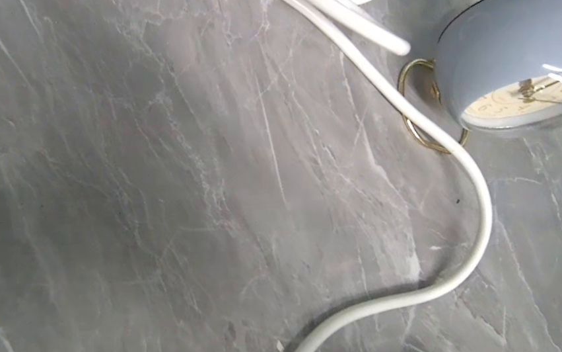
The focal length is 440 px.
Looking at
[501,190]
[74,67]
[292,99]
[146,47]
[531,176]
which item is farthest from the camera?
[531,176]

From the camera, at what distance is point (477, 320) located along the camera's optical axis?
33.1 centimetres

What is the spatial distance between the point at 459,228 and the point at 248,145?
0.580 feet

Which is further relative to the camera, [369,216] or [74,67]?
[369,216]

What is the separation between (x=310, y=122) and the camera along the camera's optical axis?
10.28 inches

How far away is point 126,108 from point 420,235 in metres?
0.20

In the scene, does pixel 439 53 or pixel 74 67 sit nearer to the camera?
pixel 74 67

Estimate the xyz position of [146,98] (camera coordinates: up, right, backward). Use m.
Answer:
(0.034, -0.063, -0.196)

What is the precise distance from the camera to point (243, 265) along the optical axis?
0.22 m

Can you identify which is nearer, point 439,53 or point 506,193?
point 439,53

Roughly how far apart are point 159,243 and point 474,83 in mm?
200

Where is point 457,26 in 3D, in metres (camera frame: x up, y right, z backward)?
(0.082, 0.098, -0.285)

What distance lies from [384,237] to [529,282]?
160 mm

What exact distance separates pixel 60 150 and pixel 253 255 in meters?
0.10

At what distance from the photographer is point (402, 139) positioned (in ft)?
1.02

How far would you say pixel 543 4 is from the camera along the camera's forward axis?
261 mm

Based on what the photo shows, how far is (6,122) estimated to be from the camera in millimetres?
155

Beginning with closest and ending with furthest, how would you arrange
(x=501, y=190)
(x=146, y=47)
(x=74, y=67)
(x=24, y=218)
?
(x=24, y=218) → (x=74, y=67) → (x=146, y=47) → (x=501, y=190)

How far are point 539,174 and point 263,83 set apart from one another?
28.3 centimetres

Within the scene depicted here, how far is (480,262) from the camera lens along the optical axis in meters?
0.34

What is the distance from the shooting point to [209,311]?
0.20m

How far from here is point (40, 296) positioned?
0.506 feet

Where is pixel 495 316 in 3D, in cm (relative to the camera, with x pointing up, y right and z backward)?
(-9.0, 14.1, -34.6)
